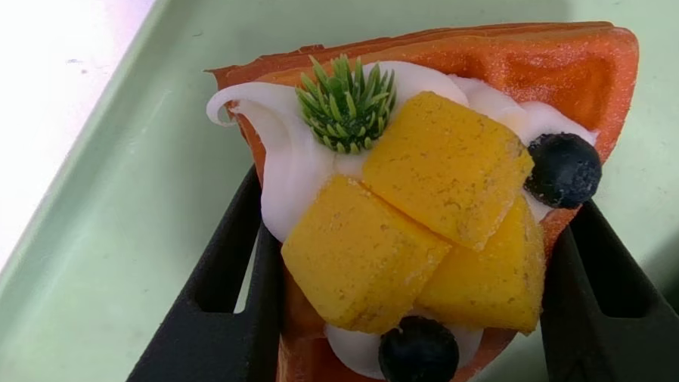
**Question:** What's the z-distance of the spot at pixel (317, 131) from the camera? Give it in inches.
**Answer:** Roughly 3.4 inches

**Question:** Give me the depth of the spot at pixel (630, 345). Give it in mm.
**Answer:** Roughly 74 millimeters

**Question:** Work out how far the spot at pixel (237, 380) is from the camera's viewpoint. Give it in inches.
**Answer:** Roughly 2.9 inches

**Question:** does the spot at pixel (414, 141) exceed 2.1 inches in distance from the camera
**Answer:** Yes

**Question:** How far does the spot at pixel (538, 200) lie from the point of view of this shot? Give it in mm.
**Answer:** Roughly 86 millimeters

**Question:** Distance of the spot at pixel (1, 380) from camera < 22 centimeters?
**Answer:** Yes

